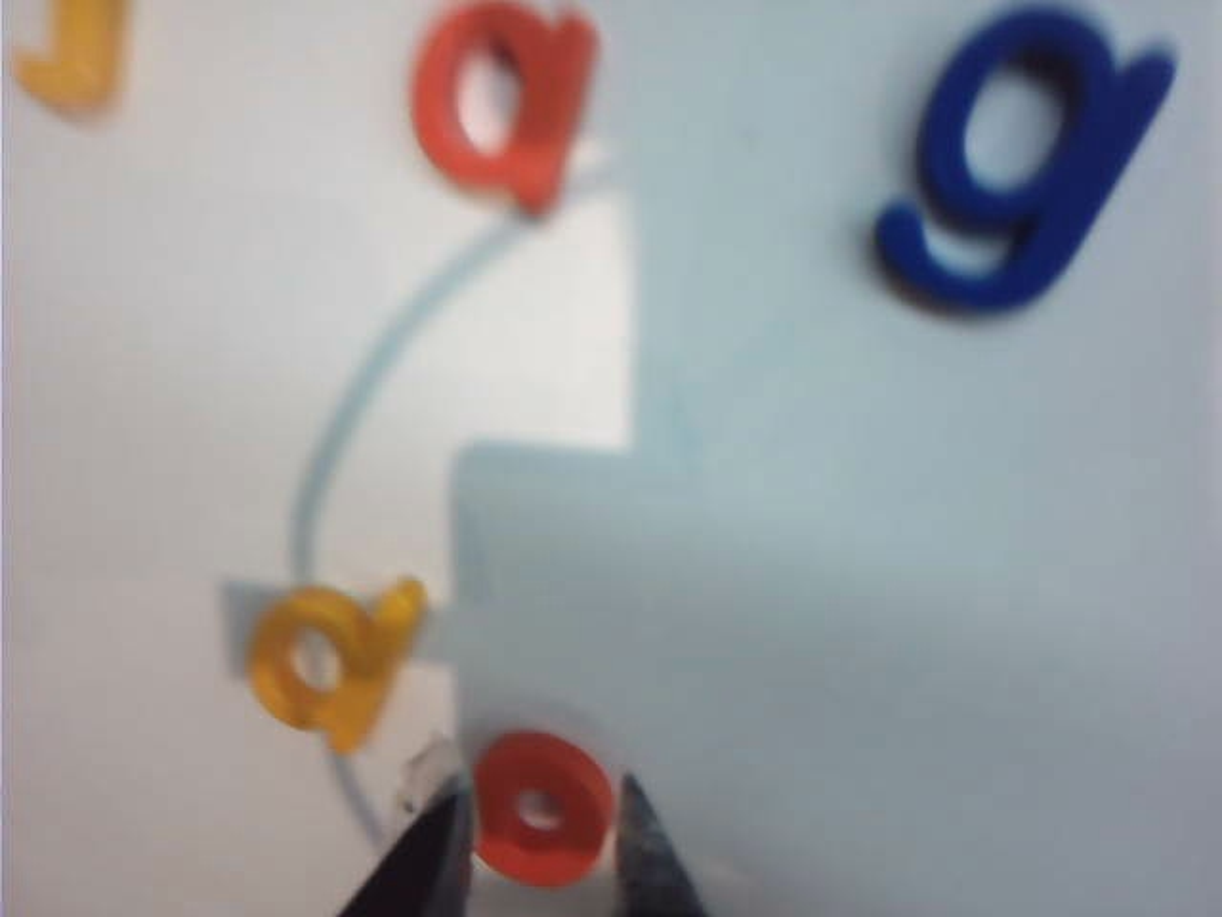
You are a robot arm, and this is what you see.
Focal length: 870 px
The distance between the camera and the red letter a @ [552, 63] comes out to 0.103 m.
